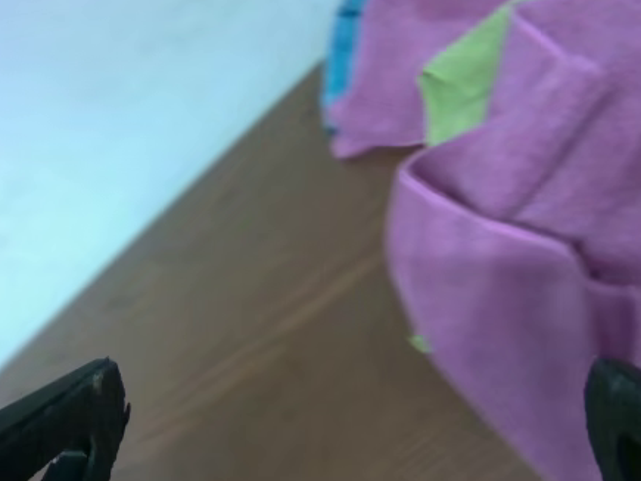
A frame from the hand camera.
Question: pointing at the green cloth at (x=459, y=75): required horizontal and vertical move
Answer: Right by 2.8 inches, up by 1.1 inches

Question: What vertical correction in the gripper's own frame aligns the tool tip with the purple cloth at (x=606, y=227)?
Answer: Down by 1.0 inches

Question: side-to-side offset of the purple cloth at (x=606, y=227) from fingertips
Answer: Right by 4.8 inches

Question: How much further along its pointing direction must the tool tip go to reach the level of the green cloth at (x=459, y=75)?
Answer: 9.9 inches

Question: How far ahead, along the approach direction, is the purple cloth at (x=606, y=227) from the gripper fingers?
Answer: 5.2 inches

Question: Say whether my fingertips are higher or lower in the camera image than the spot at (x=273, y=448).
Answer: Higher

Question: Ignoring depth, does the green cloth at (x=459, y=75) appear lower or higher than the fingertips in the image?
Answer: Higher

